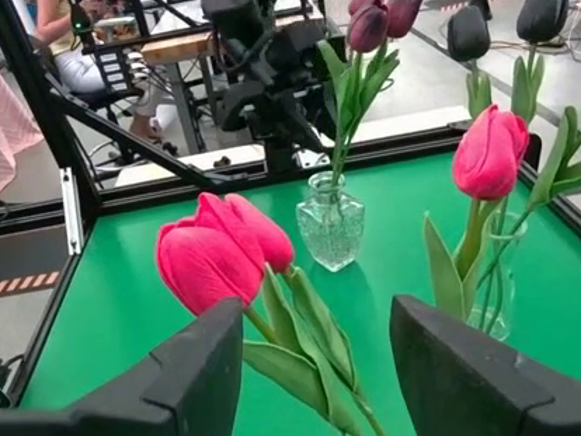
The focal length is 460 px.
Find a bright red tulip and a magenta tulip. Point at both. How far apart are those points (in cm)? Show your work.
Bright red tulip: at (274, 240), depth ≈ 21.9 cm
Magenta tulip: at (491, 147), depth ≈ 22.2 cm
Difference across the image ≈ 11.6 cm
Depth difference = 22.2 − 21.9 = 0.3 cm
Straight-line distance = √(difference across the image² + depth difference²) = √(11.6² + 0.3²) = 11.6 cm
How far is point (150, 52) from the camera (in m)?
1.88
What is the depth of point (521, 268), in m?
0.56
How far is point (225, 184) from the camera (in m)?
0.82
